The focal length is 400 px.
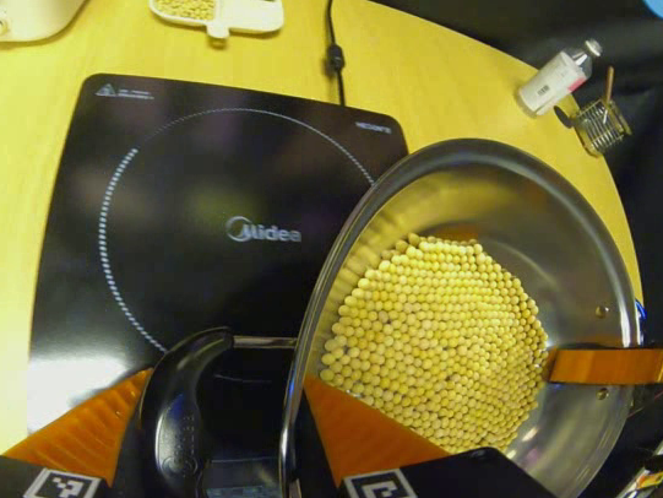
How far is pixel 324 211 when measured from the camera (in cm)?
26.2

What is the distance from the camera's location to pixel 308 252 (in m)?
0.245

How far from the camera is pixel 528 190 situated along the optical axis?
0.689 feet

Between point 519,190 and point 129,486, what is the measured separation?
0.232m

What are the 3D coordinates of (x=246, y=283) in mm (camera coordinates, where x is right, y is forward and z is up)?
(-48, 220, -23)

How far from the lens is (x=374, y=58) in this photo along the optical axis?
0.435m

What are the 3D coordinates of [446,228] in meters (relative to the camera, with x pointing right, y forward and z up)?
(0.069, 0.226, 0.012)

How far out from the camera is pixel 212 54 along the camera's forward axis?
33.0cm

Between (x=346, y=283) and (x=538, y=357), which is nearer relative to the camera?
(x=346, y=283)

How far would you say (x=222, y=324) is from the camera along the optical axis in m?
0.206

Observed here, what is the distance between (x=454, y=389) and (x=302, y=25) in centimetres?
45.2

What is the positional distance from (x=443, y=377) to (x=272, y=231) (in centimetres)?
14.0

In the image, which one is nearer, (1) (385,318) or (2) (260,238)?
(1) (385,318)

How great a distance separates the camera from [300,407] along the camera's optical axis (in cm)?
11.3

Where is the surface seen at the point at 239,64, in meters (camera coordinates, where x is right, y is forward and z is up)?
(-0.082, 0.339, 0.207)

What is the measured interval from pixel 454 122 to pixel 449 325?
1.106ft

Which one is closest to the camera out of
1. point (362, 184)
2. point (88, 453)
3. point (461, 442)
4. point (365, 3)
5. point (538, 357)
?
point (88, 453)

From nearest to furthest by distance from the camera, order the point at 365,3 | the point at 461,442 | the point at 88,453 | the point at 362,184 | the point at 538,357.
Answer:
the point at 88,453 → the point at 461,442 → the point at 538,357 → the point at 362,184 → the point at 365,3

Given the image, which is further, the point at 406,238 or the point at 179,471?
the point at 406,238

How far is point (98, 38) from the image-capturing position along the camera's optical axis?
279 millimetres

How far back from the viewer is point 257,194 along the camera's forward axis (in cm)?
24.2

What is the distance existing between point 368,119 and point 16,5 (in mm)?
336

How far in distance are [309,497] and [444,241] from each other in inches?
7.25
